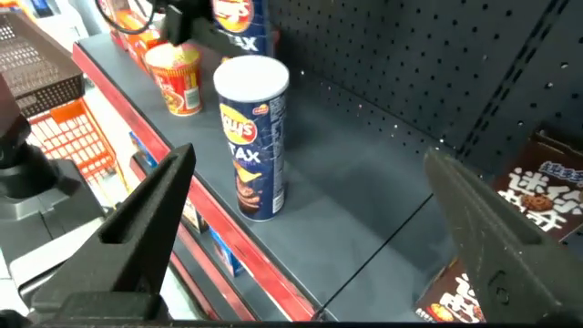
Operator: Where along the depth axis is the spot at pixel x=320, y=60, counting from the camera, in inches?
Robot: approximately 22.2 in
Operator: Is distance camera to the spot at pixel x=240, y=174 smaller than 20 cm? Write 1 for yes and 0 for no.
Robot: 0
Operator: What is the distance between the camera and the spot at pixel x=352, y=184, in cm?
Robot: approximately 44.5 cm
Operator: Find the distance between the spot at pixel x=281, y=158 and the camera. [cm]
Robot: approximately 32.6 cm
